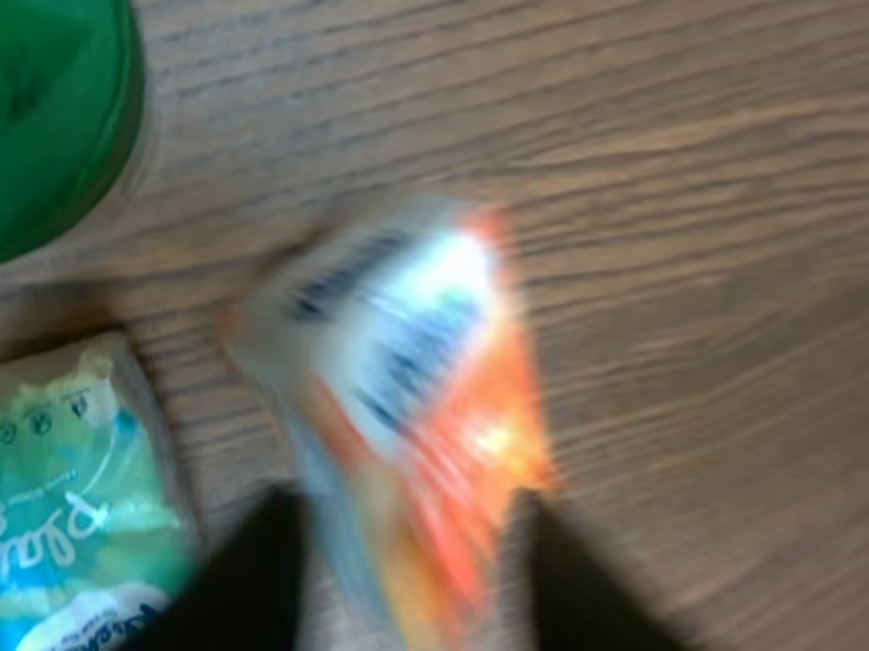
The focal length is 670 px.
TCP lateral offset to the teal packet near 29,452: left: 3.1 inches
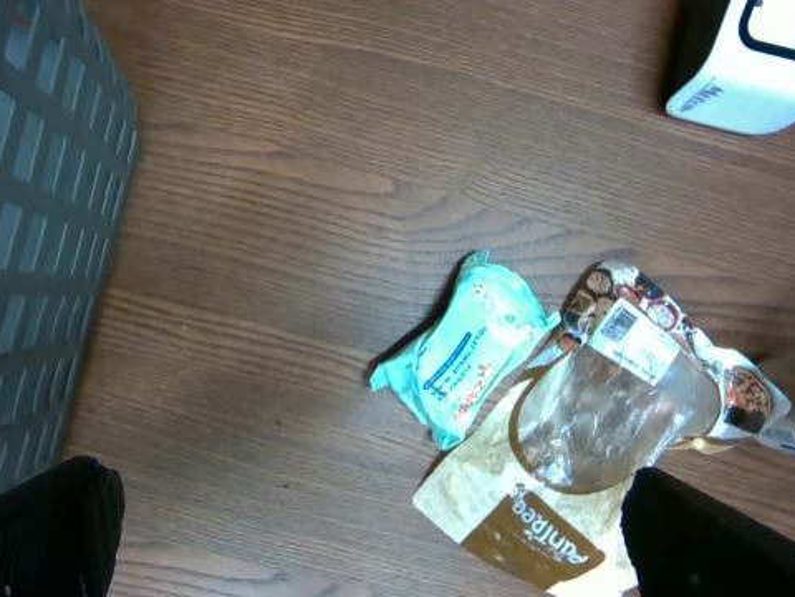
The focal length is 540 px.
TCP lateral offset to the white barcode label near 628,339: right: 6.8 inches
